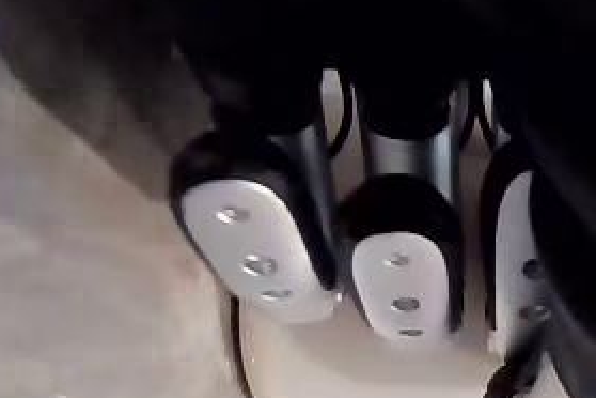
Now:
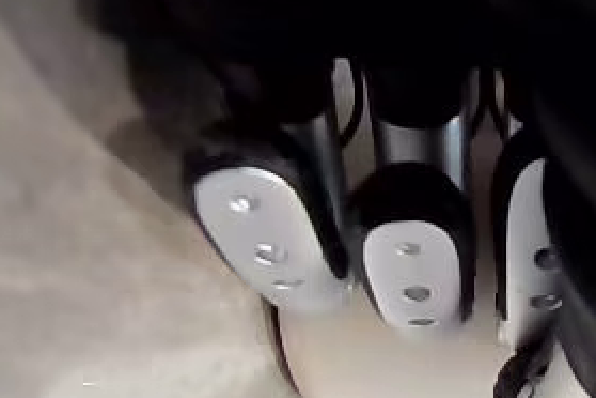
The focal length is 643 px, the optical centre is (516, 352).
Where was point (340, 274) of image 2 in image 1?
moved
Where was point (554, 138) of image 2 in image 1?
on the gripper
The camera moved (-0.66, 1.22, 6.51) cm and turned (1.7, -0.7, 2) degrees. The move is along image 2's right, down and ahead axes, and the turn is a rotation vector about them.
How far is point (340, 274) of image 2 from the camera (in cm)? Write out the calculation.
Match in image 1: it moved, so can't triangulate
Estimated depth ≈ 11.3 cm
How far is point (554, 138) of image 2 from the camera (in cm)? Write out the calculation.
Match in image 1: it moves with the camera, so can't triangulate
Estimated depth ≈ 6.2 cm
